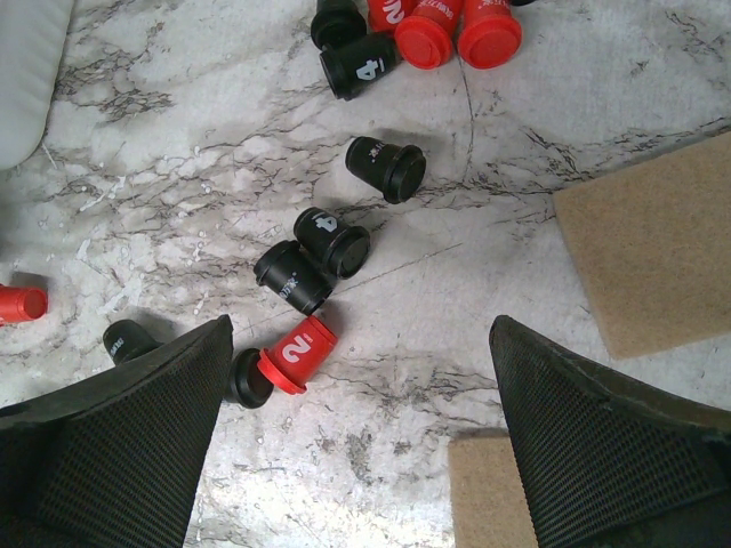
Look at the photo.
Should a stitched panorama frame go on the left or right edge to reveal more space on the side of the gripper opposite the black coffee capsule seen at (286, 271)?
A) right
B) left
A)
Which thirds line could the brown cloth seen at (645, 227) reach without crossing the centre of the frame: right or left?
A) left
B) right
B)
